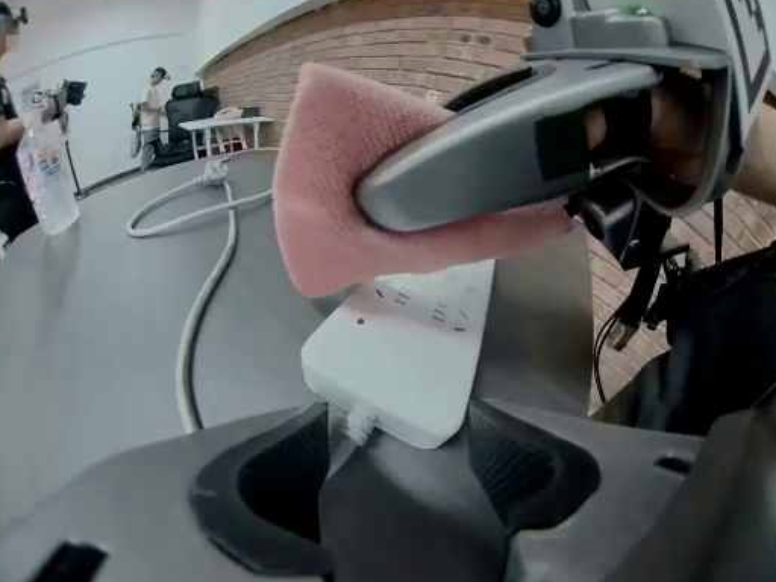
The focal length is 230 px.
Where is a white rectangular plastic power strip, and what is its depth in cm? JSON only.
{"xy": [393, 356], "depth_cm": 11.2}
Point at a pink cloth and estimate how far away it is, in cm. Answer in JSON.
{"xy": [346, 122], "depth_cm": 7.8}
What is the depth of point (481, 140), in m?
0.067
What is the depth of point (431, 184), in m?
0.082
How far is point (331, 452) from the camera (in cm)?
9.6
